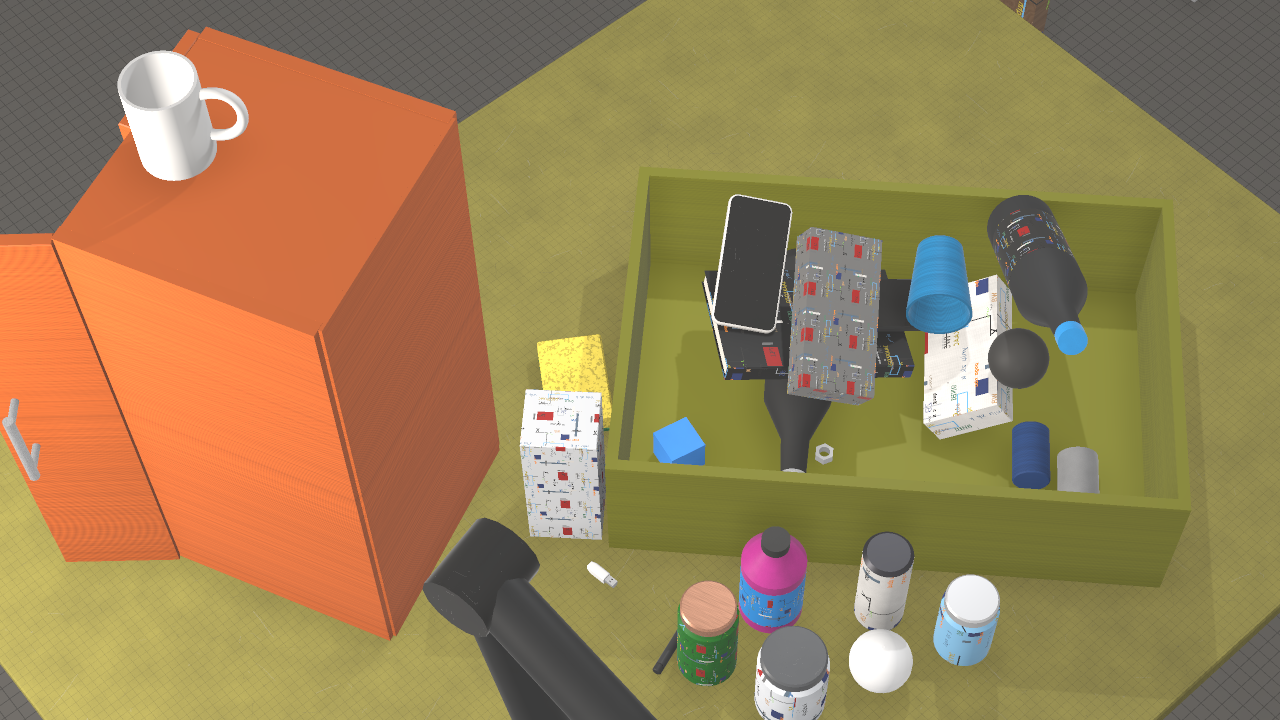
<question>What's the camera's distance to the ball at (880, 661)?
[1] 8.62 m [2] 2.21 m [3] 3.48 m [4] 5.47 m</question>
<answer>[2] 2.21 m</answer>
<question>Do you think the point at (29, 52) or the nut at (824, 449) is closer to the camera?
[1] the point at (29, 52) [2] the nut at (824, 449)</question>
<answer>[2] the nut at (824, 449)</answer>
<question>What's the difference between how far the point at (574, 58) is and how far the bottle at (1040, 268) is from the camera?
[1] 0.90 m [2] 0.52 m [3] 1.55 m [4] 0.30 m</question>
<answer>[2] 0.52 m</answer>
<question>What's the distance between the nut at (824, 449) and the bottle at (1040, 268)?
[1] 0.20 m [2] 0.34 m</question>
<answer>[2] 0.34 m</answer>
